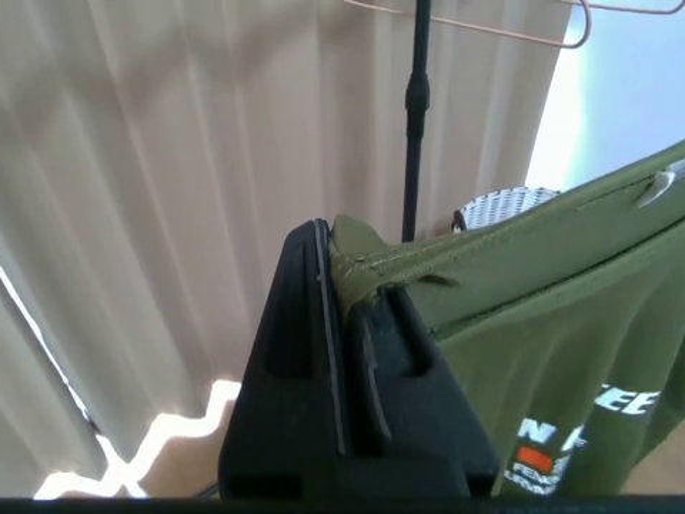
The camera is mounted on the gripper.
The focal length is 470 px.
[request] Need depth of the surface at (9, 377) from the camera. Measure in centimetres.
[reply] 77.1 centimetres
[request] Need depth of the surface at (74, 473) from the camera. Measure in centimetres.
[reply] 96.6 centimetres
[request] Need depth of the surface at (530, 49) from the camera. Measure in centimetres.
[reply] 116.4 centimetres
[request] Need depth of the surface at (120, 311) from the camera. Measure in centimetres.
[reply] 84.7 centimetres
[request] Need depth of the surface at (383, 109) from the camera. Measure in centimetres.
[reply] 98.0 centimetres
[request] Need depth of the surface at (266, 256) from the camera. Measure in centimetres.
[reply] 100.6 centimetres
